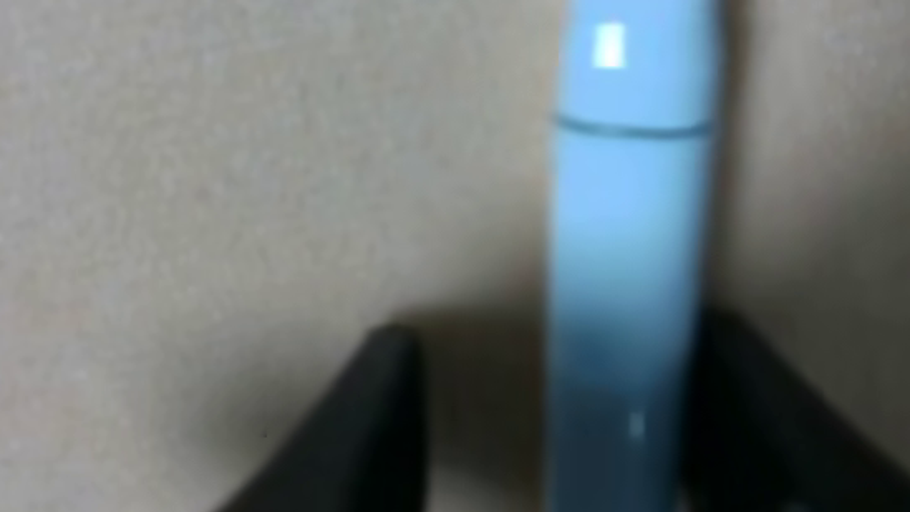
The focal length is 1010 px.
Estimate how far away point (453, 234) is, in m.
0.120
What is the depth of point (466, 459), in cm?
13.3
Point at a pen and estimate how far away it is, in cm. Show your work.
Pixel: (638, 146)
Opposite edges: (550, 137), (714, 151)
Apparent span = √((714 − 550)² + (151 − 137)²) = 165 px
Physical span ≈ 1.7 cm
Depth = focal length × physical span / apparent span = 1010 × 1.7 / 165 = 10.4 cm
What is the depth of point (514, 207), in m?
0.118
